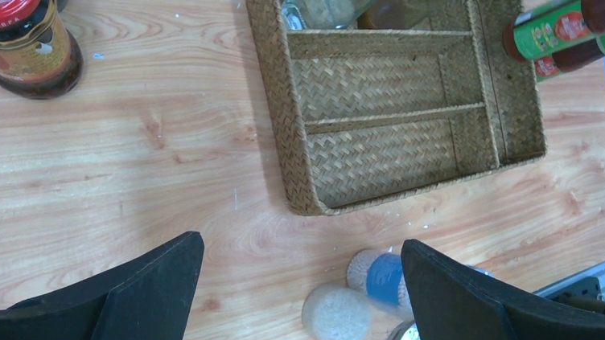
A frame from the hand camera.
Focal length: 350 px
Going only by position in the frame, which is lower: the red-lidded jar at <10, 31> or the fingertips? In the frame, the fingertips appear lower than the red-lidded jar at <10, 31>.
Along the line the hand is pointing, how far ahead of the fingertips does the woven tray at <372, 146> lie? 0.230 m along the approach axis.
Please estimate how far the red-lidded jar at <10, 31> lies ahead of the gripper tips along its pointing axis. Estimated 0.099 m.
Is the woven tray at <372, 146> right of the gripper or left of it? For the woven tray at <372, 146>, it's right.
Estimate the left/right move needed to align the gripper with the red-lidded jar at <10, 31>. I'd say 0.156 m left.
